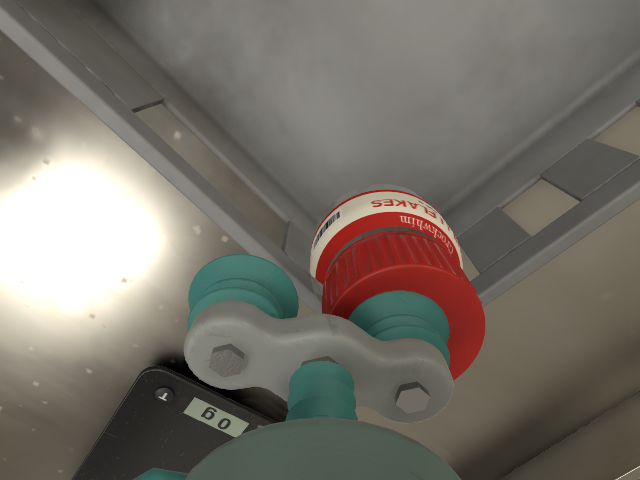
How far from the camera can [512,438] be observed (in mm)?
455

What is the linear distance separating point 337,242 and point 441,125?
200 millimetres

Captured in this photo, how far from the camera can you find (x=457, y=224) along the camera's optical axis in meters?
0.32

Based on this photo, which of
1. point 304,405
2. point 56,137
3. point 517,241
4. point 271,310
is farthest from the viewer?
point 56,137

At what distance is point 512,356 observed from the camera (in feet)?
1.35

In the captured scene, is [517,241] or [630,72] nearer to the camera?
[517,241]

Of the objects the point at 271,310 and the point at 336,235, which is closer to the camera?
the point at 271,310

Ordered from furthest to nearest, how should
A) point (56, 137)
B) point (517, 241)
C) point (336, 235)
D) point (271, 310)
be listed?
1. point (56, 137)
2. point (517, 241)
3. point (336, 235)
4. point (271, 310)

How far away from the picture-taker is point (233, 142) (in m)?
0.32

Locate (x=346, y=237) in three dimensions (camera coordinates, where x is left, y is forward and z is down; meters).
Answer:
(-0.010, 0.157, -0.001)

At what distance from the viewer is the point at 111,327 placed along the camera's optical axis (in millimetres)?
399

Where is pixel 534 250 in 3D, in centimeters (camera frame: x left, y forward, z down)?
(-11.8, 23.9, 0.6)

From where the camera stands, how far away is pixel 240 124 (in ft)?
1.05

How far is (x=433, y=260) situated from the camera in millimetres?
129

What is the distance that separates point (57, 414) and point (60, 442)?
4.0 cm

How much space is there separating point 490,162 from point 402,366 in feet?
0.86

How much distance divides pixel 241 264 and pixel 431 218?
75 mm

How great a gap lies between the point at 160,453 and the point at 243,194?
28.9 cm

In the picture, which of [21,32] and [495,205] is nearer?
[21,32]

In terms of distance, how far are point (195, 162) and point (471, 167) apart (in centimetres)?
21.3

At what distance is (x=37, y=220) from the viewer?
14.02 inches

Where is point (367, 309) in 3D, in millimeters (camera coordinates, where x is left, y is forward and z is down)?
(-14, 129, 21)

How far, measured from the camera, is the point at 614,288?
1.250 feet
